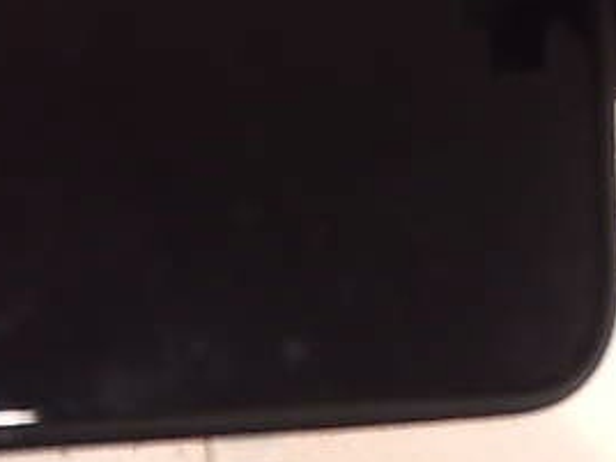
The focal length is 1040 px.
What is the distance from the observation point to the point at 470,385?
0.301 feet

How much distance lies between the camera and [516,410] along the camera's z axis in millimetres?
94

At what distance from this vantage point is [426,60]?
95 millimetres

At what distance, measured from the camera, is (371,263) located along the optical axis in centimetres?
9.0

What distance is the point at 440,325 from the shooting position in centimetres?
9.2

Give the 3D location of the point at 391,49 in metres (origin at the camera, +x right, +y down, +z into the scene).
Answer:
(0.007, -0.016, 0.093)

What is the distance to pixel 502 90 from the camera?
0.097 m

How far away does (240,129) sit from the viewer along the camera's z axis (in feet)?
0.287

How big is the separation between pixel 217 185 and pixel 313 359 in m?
0.016

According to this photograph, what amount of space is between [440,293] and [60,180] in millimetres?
33

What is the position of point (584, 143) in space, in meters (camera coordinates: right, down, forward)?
(0.027, -0.009, 0.100)

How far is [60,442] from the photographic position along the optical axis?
3.12 inches

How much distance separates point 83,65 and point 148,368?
2.4 centimetres

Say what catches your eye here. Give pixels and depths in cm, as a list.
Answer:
- phone (134, 113): 8.5 cm
